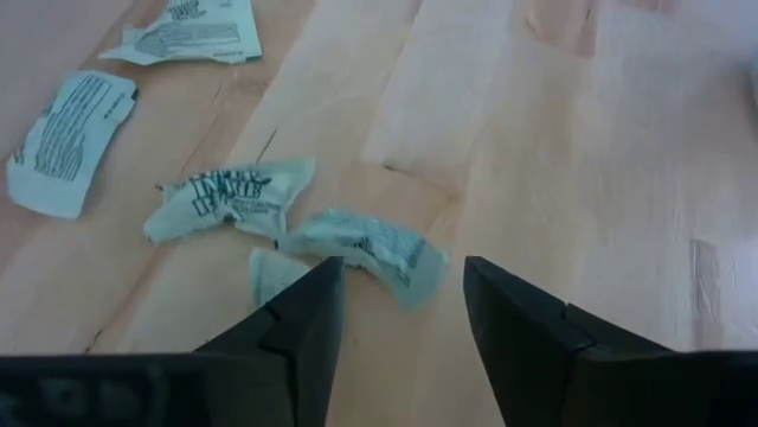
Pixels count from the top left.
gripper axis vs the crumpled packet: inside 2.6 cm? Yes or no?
Yes.

